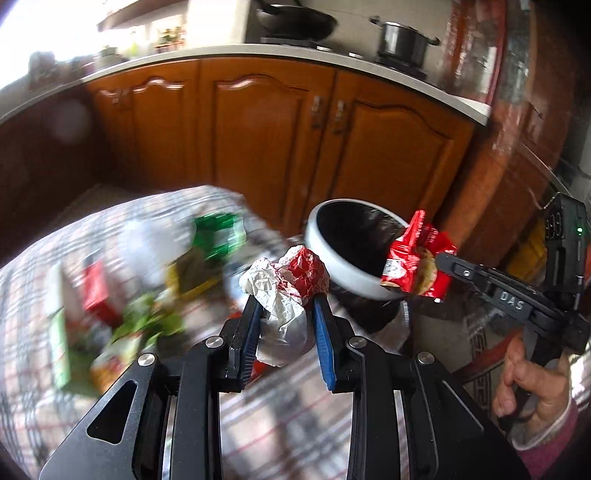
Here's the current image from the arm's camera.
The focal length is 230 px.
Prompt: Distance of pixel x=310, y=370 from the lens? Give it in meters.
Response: 0.200 m

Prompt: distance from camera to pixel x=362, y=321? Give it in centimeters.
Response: 30.8 cm

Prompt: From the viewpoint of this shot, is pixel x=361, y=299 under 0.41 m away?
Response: yes

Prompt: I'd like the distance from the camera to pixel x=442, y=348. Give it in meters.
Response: 0.721 m

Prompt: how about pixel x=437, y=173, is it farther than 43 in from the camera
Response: no

